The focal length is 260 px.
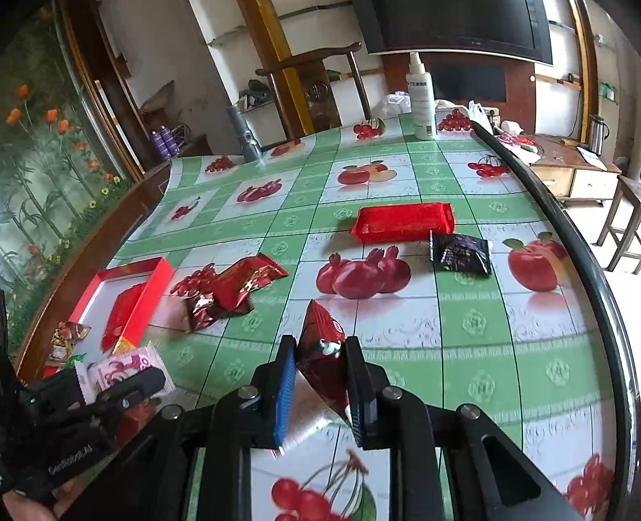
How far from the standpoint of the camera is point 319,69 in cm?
87.4

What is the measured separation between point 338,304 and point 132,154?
167.6 centimetres

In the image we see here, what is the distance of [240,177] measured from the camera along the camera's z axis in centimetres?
52.6

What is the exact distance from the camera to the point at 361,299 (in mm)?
217

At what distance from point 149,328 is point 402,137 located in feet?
1.747

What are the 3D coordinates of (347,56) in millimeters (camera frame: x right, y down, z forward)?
(112, -842, 824)

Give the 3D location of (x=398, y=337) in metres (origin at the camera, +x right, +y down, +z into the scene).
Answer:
(0.058, 0.057, 0.182)

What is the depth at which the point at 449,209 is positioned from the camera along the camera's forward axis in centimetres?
25.3

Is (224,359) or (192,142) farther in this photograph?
(192,142)

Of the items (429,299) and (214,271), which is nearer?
(429,299)

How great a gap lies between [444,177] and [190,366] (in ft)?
1.256

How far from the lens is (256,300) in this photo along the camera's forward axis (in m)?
0.248

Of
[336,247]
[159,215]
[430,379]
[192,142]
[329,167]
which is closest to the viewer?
[430,379]

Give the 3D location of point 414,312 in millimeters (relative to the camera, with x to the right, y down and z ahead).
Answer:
(74, 40, 193)

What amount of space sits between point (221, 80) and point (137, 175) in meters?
0.719

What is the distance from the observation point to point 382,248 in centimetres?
25.3

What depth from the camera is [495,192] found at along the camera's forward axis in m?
0.270

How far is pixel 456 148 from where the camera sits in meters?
0.379

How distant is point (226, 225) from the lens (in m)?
0.380

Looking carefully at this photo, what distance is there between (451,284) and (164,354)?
0.291m

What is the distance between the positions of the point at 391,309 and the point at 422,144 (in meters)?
0.357

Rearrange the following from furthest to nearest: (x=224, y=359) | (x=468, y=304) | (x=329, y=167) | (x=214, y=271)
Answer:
(x=329, y=167) → (x=214, y=271) → (x=224, y=359) → (x=468, y=304)

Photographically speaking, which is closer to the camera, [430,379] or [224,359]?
[430,379]
